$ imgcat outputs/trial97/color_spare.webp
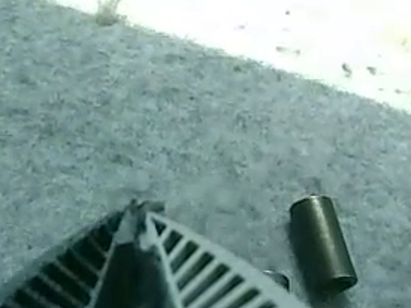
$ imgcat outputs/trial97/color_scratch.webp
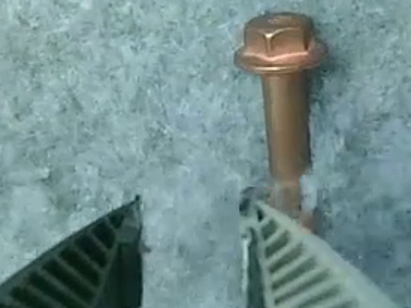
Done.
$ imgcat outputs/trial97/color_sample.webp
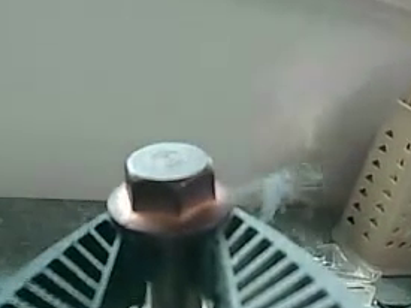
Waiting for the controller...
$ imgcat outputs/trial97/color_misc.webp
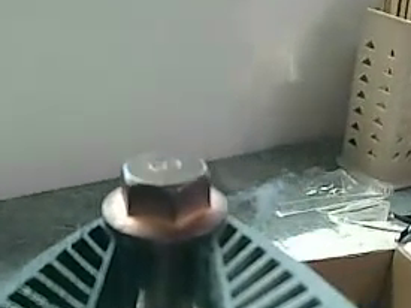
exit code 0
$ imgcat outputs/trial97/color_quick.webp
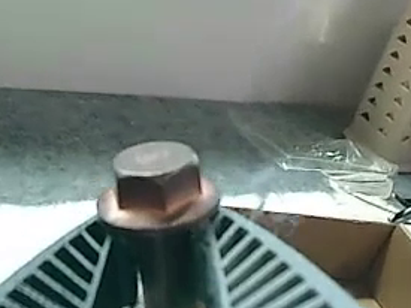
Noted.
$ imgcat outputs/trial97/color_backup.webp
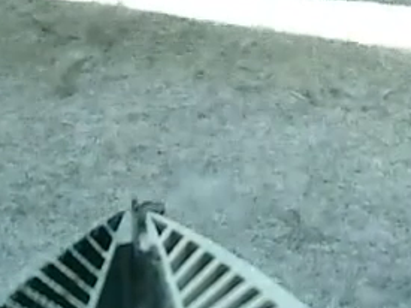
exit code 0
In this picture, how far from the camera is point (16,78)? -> approximately 12.8 inches
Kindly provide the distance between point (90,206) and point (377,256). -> approximately 4.7 inches
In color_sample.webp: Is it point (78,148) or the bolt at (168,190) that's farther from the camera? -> point (78,148)
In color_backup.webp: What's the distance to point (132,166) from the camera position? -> approximately 11.7 inches
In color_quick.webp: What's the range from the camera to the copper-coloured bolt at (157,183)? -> approximately 4.5 inches
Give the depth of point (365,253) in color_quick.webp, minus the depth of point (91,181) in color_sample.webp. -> -6.1 inches
